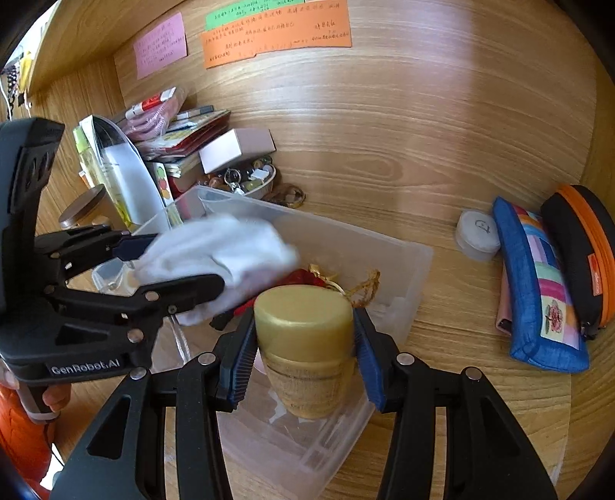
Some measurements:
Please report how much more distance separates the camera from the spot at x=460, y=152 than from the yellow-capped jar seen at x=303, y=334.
~12.6 centimeters
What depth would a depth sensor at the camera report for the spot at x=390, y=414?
~13.8 centimeters
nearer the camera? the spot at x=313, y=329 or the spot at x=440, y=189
The spot at x=313, y=329
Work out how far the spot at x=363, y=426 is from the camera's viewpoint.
~7.8 centimeters
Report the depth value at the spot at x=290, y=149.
~30.0 centimeters
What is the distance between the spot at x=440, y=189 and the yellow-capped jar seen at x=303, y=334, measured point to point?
~26.4 centimeters
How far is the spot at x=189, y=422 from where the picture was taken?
~4.6 centimeters
